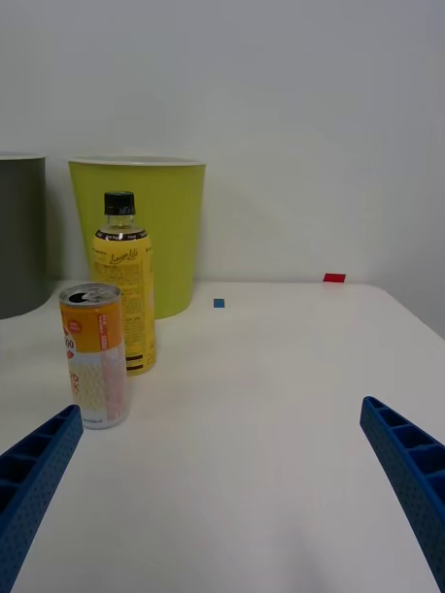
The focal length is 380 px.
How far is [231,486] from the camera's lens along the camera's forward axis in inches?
12.29

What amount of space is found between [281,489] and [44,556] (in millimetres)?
180

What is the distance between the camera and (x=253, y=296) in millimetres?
687

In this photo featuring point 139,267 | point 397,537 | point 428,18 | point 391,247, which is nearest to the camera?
point 397,537

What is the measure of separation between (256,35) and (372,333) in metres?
0.49

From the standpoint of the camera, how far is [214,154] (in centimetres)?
65.1

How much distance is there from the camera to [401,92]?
63.1 cm

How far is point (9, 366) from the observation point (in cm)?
45.0

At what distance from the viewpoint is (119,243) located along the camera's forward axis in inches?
15.15

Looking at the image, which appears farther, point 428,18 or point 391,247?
point 391,247

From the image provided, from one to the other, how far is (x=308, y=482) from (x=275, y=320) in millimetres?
308

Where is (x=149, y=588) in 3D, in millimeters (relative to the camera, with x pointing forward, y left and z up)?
(238, 47, -187)

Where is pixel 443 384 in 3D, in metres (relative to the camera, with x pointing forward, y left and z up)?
(0.462, -0.271, -0.109)

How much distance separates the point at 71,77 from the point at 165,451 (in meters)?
0.57

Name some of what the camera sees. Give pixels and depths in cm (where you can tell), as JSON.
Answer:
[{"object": "taller yellow bottle", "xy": [124, 282]}, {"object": "gray bin", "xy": [14, 234], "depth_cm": 52.7}, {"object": "light green bin", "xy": [165, 228], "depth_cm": 52.7}]

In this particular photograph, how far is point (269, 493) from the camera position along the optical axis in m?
0.31

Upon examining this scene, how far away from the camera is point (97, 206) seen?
50.8 centimetres

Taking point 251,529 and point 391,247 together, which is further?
point 391,247
